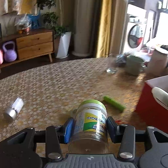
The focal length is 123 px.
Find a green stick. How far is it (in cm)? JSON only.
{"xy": [113, 104], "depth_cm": 37.4}
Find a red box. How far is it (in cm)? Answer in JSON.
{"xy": [156, 112], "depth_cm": 28.4}
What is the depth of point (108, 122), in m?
0.130
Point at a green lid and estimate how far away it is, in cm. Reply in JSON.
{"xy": [92, 101], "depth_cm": 15.9}
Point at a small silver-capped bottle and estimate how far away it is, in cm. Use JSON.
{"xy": [14, 109], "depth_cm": 28.8}
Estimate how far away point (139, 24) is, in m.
1.848
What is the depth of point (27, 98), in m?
0.371
